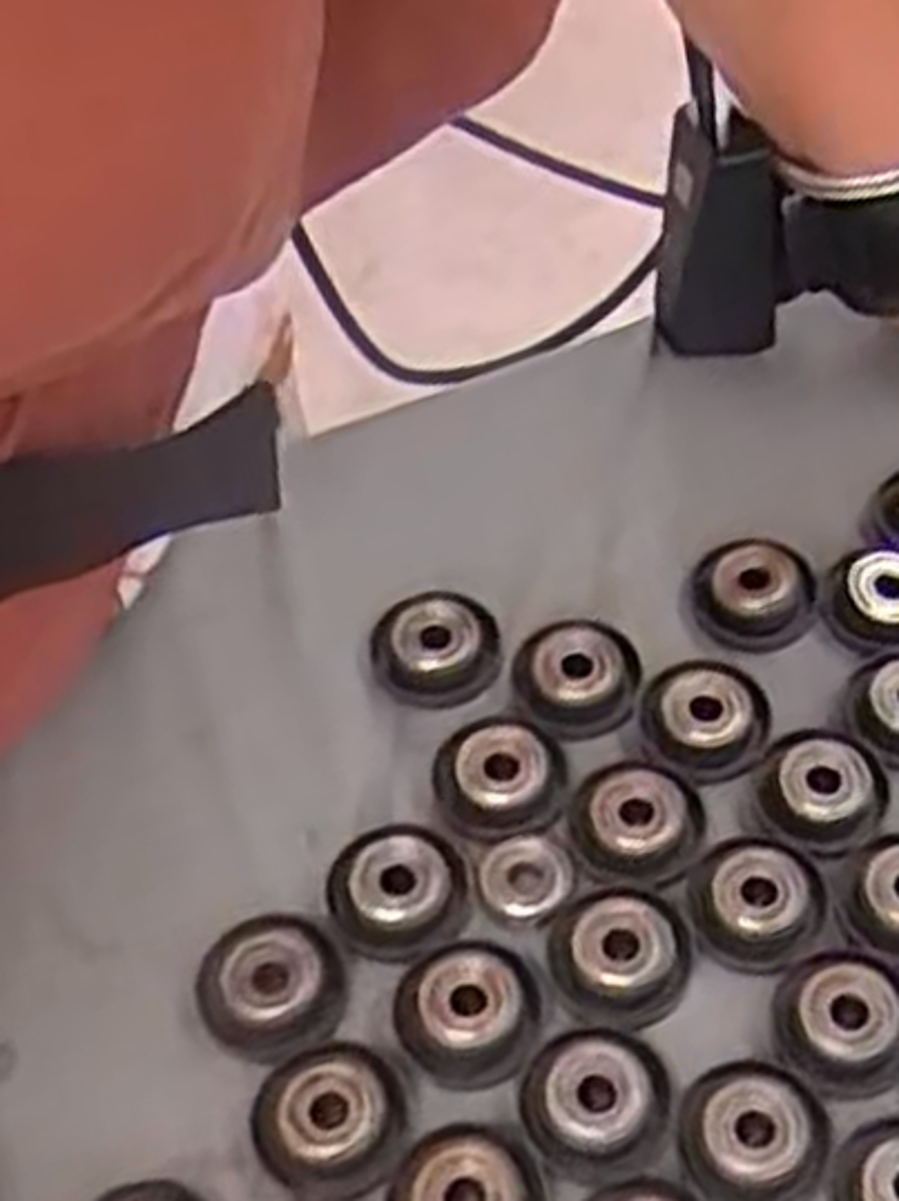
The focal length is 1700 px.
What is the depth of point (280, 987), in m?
0.37
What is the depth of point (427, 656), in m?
0.42
